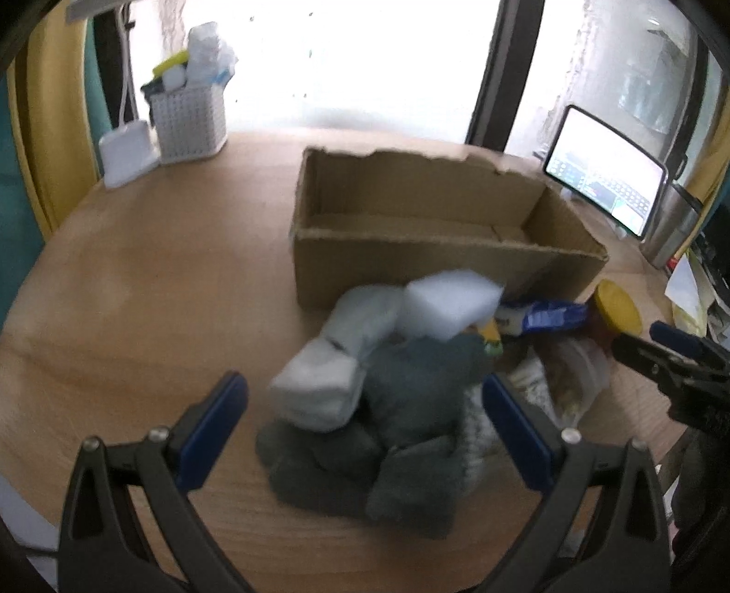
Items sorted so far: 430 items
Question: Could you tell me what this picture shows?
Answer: A robot gripper is reaching over a wooden table where a pile of soft grey and white items and other small things sits in front of an open cardboard box.

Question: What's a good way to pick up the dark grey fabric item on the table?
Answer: Pinch a loose fold gently and lift it slowly so nothing nearby gets dragged along.

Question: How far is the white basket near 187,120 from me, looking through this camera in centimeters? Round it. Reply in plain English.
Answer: Close to 28cm.

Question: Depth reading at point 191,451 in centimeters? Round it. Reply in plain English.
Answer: Close to 6cm.

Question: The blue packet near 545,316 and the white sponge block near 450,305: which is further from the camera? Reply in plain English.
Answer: That would be the blue packet.

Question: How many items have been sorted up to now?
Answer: 430 items

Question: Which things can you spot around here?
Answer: Cardboard box, grey and white soft items, blue packet, yellow-lidded container, basket, screen, metal tumbler

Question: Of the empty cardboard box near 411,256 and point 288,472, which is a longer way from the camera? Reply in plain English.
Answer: The empty cardboard box near 411,256 is further.

